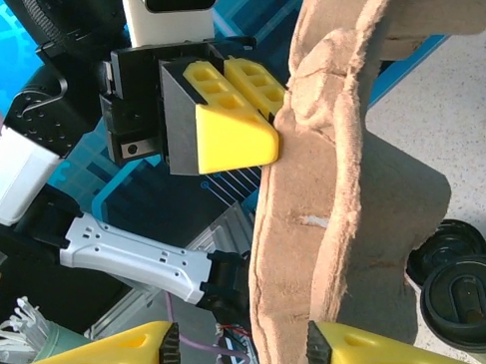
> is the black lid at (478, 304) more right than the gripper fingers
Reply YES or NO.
YES
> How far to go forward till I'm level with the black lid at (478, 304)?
18.3cm.
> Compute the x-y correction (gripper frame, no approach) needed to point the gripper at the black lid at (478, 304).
Right by 20.0cm, down by 15.4cm.
